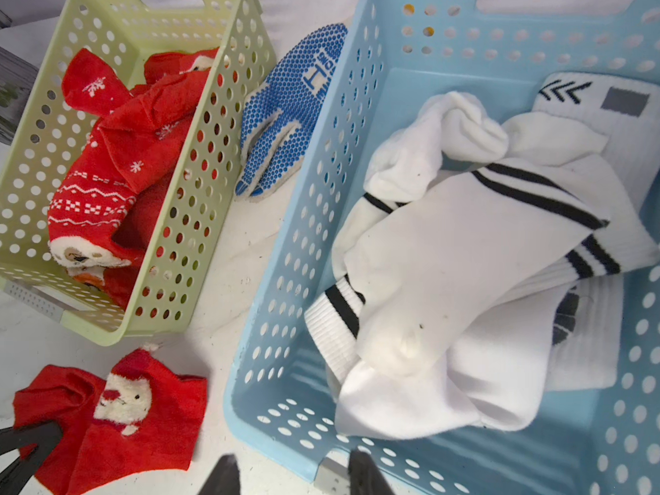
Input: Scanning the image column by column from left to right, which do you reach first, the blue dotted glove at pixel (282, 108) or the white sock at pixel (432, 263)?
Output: The blue dotted glove.
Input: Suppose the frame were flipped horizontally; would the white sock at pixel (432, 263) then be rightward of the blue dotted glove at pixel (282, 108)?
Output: No.
